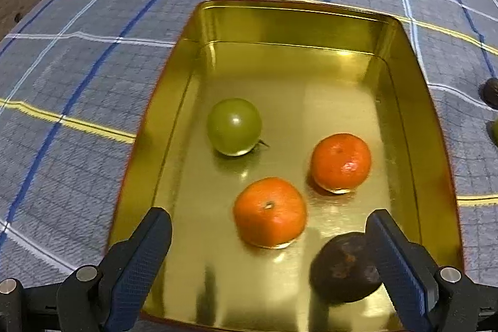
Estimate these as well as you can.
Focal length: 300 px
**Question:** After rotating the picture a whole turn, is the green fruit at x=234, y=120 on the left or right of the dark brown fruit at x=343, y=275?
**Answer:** Left

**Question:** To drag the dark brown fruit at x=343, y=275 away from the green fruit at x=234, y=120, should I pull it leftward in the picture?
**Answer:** No

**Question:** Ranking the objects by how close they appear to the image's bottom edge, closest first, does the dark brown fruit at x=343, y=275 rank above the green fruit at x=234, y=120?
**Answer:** Yes

